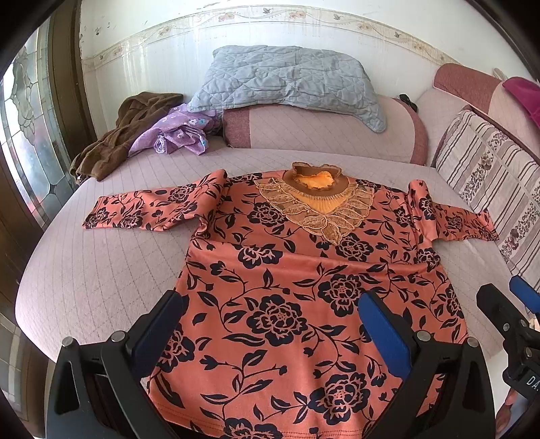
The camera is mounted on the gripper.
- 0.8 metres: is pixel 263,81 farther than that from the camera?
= No.
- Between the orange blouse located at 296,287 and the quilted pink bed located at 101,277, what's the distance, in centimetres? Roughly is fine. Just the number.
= 34
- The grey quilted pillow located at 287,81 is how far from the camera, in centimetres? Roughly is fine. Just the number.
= 48
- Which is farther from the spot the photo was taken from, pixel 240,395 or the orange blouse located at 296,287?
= orange blouse located at 296,287
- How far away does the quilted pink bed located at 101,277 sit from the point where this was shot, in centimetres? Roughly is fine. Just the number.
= 28
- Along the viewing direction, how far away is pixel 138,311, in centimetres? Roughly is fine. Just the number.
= 25
